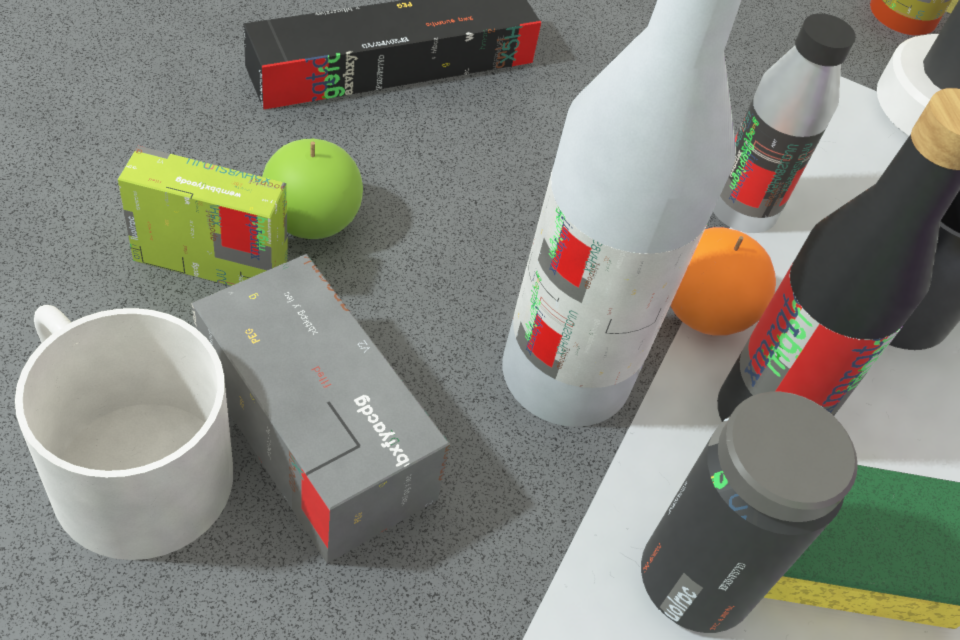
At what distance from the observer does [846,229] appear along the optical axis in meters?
0.485

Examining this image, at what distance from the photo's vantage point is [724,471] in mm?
442

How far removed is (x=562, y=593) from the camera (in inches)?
21.04

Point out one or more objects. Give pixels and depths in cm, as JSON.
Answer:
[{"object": "bottle", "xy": [856, 275], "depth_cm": 48.5}]

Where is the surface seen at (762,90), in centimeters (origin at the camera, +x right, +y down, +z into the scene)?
(16.6, -13.5, 63.1)

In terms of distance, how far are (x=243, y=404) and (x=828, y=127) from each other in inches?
18.76

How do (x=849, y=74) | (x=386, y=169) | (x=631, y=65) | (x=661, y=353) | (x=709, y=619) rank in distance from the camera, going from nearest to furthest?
1. (x=631, y=65)
2. (x=709, y=619)
3. (x=661, y=353)
4. (x=386, y=169)
5. (x=849, y=74)

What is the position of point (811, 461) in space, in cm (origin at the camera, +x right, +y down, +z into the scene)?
(13.5, 5.8, 43.6)

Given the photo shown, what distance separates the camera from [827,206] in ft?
2.382

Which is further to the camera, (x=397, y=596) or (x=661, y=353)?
(x=661, y=353)

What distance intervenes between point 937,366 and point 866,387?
5.4 cm

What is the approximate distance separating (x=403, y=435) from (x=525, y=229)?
0.701 ft

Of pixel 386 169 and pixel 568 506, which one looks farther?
pixel 386 169

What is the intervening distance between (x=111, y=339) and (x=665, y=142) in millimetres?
275

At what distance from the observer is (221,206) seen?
56.8 cm

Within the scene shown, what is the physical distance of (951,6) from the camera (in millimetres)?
2394

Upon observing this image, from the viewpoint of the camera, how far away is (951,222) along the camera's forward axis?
2.164 feet

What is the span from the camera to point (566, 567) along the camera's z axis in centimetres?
54.3
